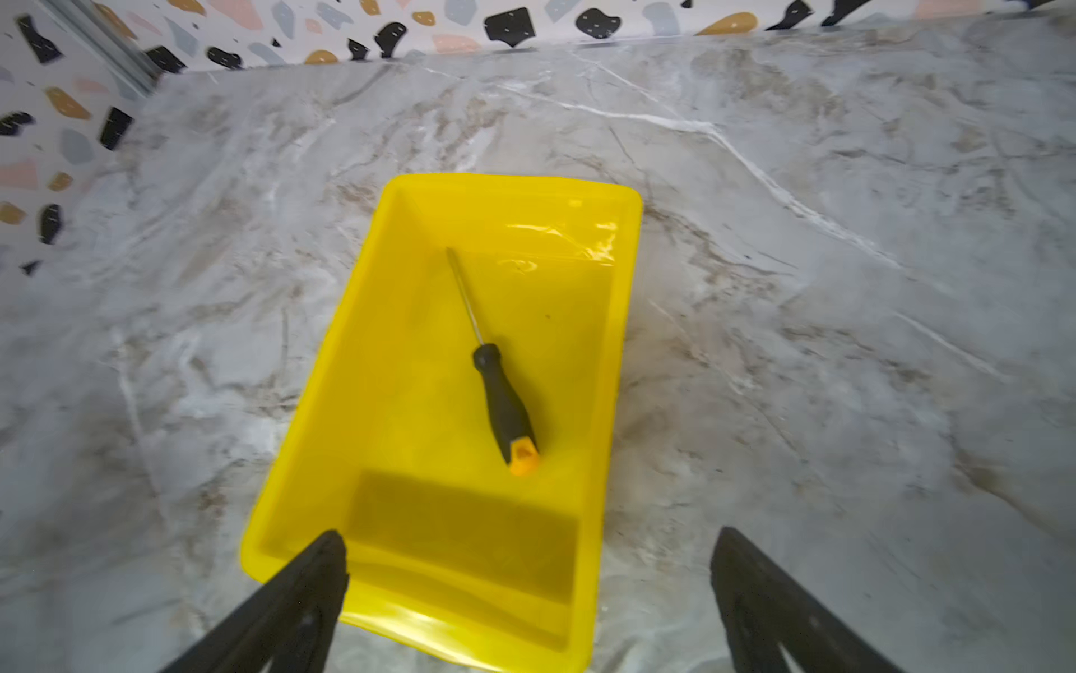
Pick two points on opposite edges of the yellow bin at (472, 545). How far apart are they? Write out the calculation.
True span ≈ 17.5 cm
Edges: (302, 398), (611, 434)
Span in the image = √((611 − 302)² + (434 − 398)²) = 311 px
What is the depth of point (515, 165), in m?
0.357
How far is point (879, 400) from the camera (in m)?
0.238
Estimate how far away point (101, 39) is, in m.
0.488
